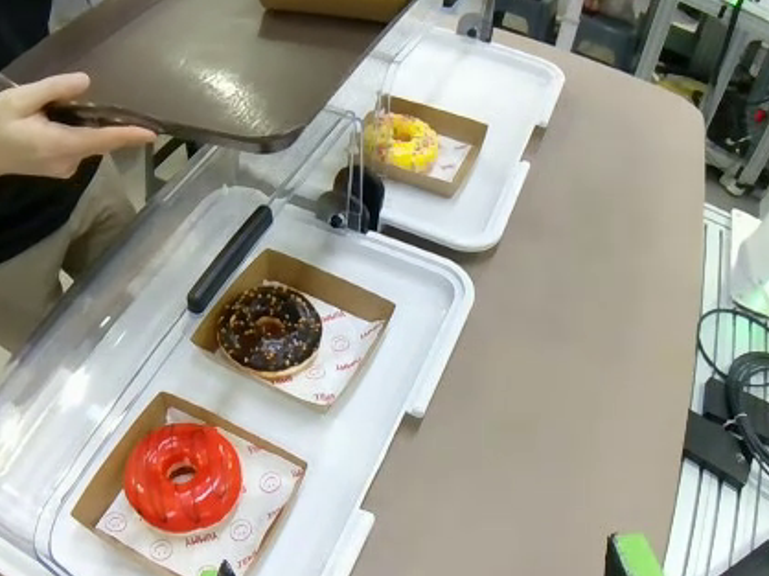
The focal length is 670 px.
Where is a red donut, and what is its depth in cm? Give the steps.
Pixel: (183, 479)
Opposite edges: (126, 478), (240, 478)
Size in pixels = 240 - 126 = 114 px
Actual size ≈ 8.9 cm
Distance from the camera = focal length × actual size / size in pixels = 670 × 8.9 / 114 = 52.3 cm
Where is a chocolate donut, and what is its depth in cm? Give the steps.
Pixel: (267, 328)
Opposite edges: (225, 307), (316, 352)
Size in pixels = √((316 - 225)² + (352 - 307)²) = 102 px
Actual size ≈ 9.5 cm
Distance from the camera = focal length × actual size / size in pixels = 670 × 9.5 / 102 = 62.4 cm
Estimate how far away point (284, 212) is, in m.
0.687
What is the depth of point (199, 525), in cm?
48.0
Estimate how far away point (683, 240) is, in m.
0.758
